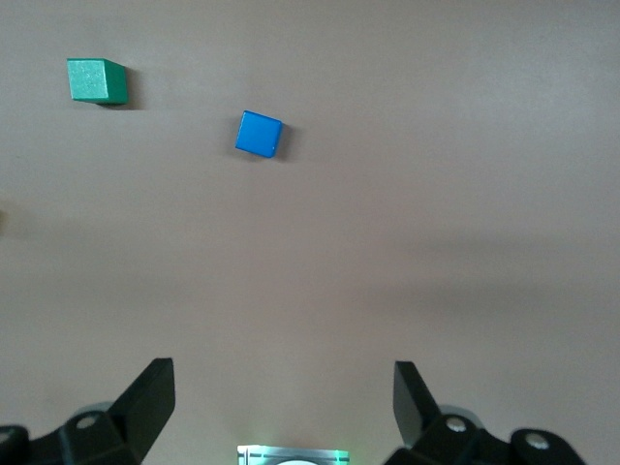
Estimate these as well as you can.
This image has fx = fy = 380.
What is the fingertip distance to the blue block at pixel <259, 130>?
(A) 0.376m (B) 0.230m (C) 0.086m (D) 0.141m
A
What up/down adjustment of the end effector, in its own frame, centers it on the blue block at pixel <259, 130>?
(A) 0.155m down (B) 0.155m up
B
